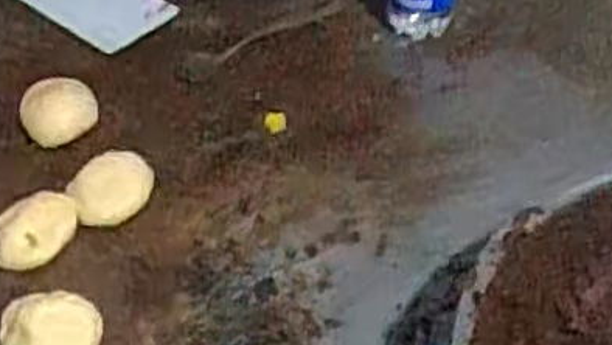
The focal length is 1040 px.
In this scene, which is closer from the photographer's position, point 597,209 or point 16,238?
point 597,209

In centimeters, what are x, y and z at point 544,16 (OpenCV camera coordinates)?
(20.6, -13.5, 88.3)

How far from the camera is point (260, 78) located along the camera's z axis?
3.383 ft

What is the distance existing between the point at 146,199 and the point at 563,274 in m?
0.315

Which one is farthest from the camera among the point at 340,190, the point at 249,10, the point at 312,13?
the point at 249,10

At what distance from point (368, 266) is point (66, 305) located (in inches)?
8.60

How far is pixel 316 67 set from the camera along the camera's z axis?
1.008m

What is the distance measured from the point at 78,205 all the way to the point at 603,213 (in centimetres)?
39.0

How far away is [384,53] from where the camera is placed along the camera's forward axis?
97.4 cm

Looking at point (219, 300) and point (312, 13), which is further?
point (312, 13)

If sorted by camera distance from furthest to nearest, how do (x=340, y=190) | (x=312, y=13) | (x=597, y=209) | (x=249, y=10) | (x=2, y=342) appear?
(x=249, y=10), (x=312, y=13), (x=340, y=190), (x=2, y=342), (x=597, y=209)

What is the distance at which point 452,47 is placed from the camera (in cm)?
91.7

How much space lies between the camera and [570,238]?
2.157ft

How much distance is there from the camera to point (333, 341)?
2.466 feet

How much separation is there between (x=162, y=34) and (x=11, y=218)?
0.849 feet

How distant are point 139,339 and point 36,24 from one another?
1.372 feet

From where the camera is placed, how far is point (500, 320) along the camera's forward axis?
67.6cm

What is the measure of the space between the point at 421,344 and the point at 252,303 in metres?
0.127

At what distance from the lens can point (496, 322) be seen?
26.65 inches

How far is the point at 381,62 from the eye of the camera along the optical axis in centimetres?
98.8

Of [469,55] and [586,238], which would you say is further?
[469,55]

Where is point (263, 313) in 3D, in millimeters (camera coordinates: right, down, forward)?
(-31, 102, 759)

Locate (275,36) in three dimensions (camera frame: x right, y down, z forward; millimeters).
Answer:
(-28, -127, 975)
